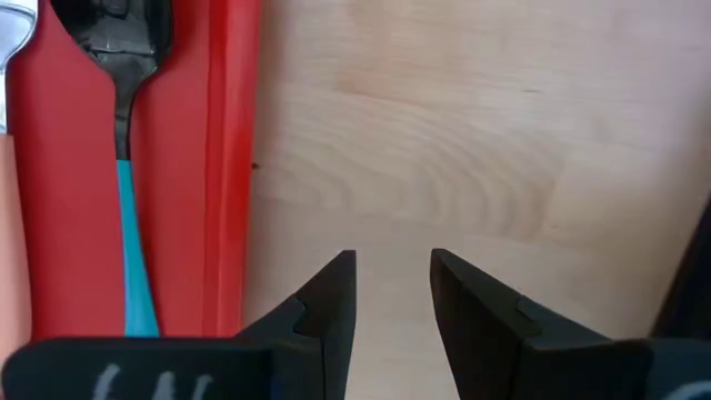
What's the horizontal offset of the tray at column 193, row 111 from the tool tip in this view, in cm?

7.2 cm to the left

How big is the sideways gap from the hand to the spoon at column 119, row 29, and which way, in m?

0.093 m to the left

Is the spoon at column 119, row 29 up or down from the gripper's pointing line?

up

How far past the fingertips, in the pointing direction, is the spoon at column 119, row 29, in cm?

4.0 cm

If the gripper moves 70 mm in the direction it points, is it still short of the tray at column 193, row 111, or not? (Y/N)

N

